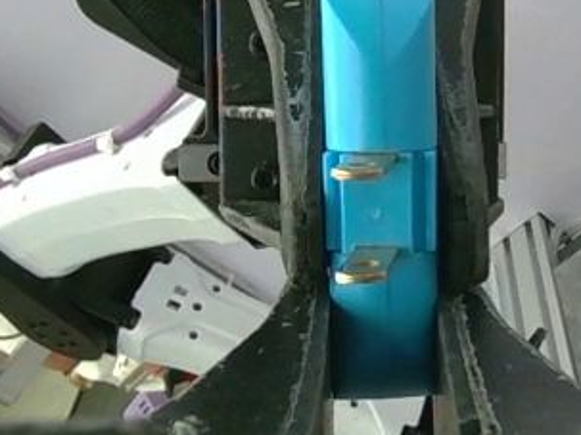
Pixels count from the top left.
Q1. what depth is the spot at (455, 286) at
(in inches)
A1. About 4.9 in.

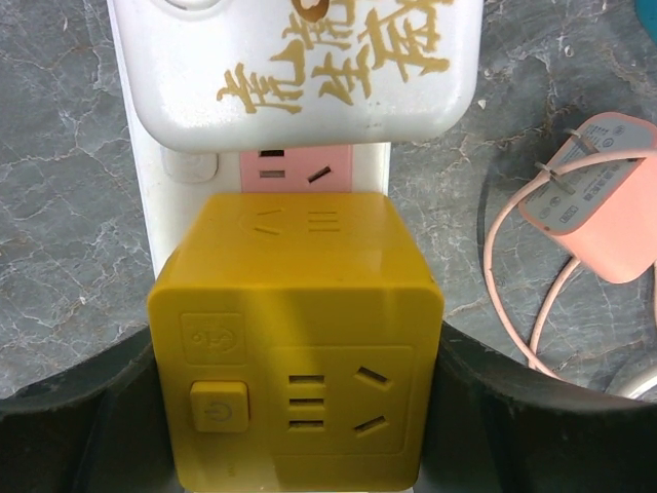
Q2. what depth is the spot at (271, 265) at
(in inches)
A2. About 3.5 in.

